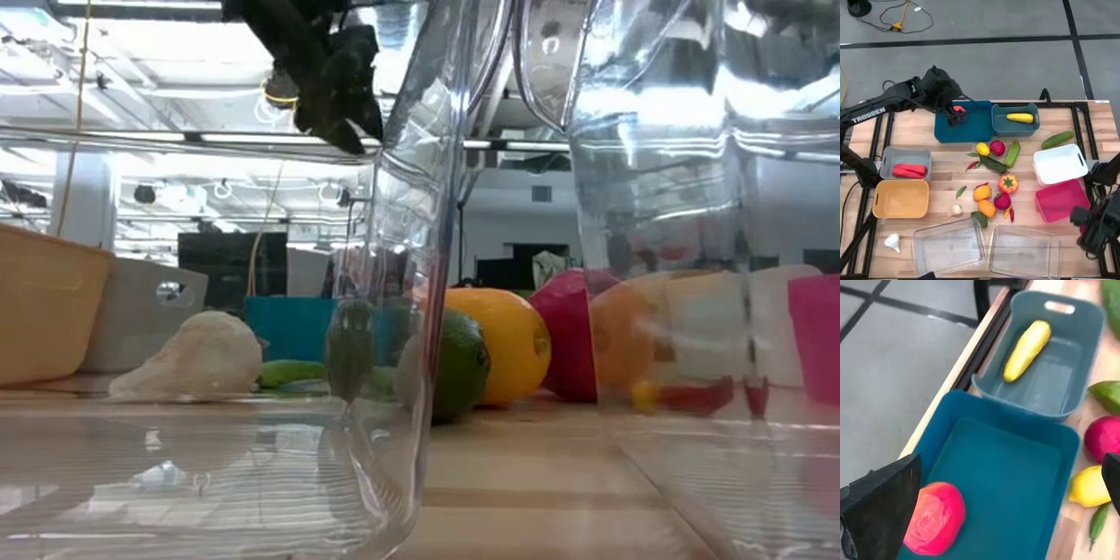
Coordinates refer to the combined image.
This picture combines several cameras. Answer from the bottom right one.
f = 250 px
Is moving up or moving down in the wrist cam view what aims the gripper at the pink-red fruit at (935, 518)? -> down
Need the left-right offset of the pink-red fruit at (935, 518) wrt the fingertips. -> left: 6.9 cm
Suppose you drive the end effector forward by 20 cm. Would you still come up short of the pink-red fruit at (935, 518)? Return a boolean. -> false
